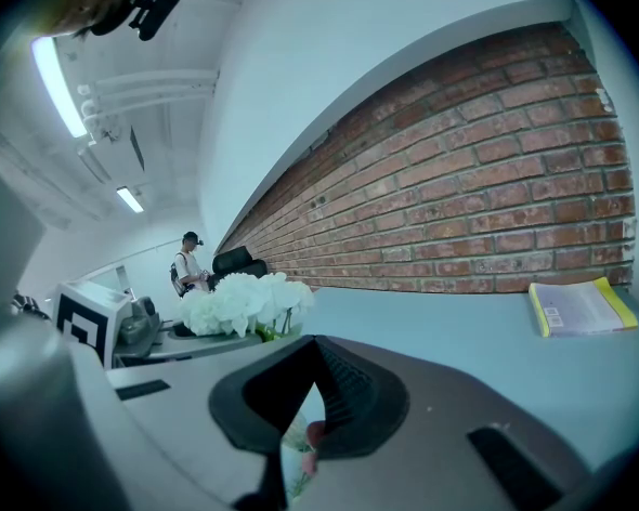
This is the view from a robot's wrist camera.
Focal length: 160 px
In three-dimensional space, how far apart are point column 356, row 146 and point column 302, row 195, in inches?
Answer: Around 15.1 inches, point to point.
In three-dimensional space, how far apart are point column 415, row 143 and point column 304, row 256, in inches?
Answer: Around 30.6 inches, point to point.
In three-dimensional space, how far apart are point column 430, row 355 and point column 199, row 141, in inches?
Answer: Around 135.4 inches, point to point.
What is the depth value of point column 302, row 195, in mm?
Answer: It's 826 millimeters away.
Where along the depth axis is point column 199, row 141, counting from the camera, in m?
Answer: Approximately 1.969 meters.
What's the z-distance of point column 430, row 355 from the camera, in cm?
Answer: 27.2 centimeters or so.
